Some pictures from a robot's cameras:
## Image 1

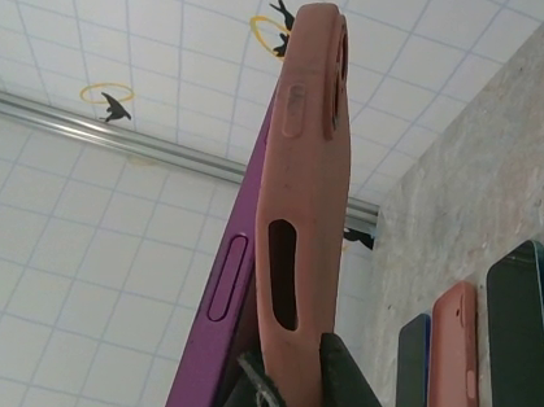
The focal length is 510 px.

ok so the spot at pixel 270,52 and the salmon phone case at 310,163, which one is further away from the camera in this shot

the spot at pixel 270,52

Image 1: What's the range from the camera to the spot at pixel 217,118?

79.9 cm

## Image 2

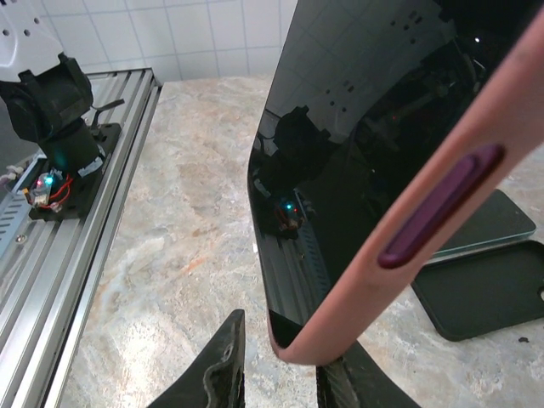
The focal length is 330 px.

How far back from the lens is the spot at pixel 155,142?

50.6 cm

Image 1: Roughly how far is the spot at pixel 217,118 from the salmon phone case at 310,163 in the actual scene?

71.4 cm

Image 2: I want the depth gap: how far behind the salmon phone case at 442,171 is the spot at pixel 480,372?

22.4 cm

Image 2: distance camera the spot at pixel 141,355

28.5 cm

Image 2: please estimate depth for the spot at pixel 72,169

43.2 cm

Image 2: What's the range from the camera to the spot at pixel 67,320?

31.1 cm

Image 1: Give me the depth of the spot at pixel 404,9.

53.4 cm

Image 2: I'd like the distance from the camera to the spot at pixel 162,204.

41.3 cm

